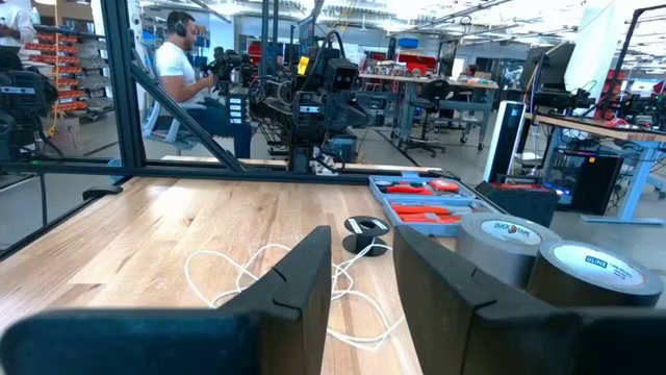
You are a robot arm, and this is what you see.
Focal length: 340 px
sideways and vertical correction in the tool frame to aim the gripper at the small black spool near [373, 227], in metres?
Move 0.050 m to the right and 0.179 m down.

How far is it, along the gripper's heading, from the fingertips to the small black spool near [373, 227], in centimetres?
35.1 cm in the pointing direction.

